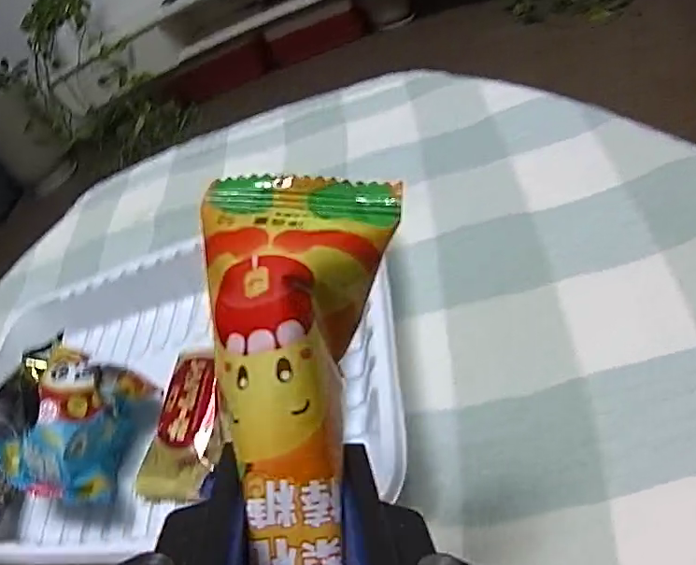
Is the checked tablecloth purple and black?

No, it's pale green and white.

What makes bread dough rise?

Yeast, usually.

What distance separates point (220, 141) from the white tray at (383, 416) in inches? No need to be exact.

That's roughly 14 in.

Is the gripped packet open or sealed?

The top of the packet is sealed shut.

Range to the white tray at (383, 416) in inches? No need to be exact.

8 in from the camera.

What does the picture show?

A gripper holds a yellow and orange snack packet with a cartoon face above a checked table, where a white tray holds a few other packets.

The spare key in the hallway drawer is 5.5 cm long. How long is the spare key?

The spare key is 5.5 cm long.

